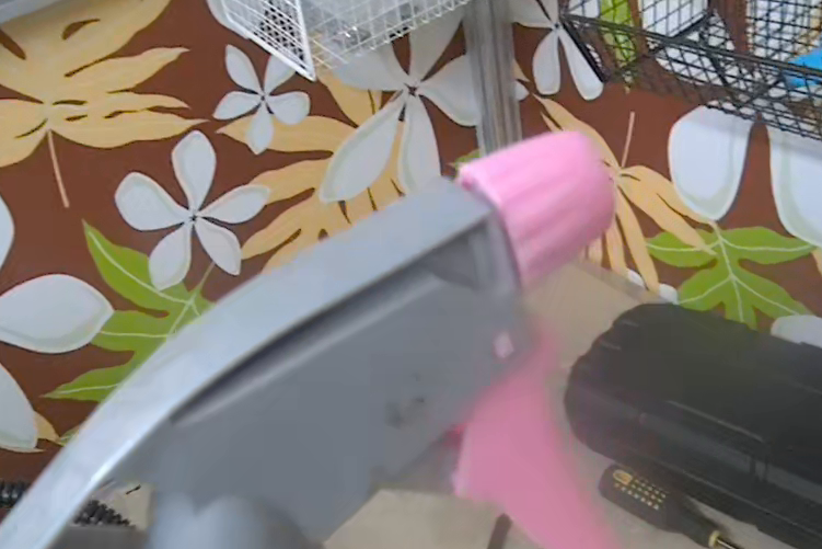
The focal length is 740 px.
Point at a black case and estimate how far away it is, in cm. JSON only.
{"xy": [778, 429], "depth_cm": 53.4}
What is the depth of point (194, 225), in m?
0.72
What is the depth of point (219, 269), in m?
0.76
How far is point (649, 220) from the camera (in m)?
0.76
